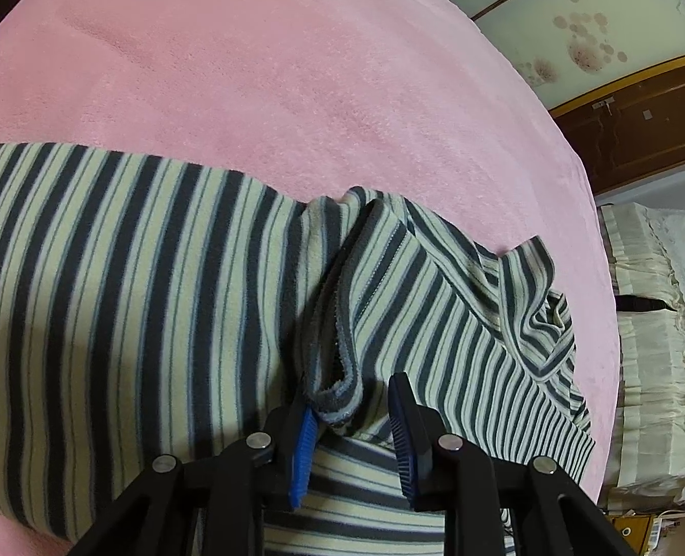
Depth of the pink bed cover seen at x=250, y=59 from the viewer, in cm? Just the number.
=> 15.1
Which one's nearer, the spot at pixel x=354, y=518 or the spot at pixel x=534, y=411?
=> spot at pixel x=354, y=518
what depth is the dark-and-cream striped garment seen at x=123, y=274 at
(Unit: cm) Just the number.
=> 9.1
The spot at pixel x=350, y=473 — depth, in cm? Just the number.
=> 11.4
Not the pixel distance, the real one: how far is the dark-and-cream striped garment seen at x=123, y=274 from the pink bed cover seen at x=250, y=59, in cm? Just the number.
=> 14.6
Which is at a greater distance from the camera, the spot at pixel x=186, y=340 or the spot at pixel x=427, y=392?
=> spot at pixel x=427, y=392
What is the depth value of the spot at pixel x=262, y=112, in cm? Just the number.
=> 14.5
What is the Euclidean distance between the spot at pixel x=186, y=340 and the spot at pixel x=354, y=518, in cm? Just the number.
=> 10.1
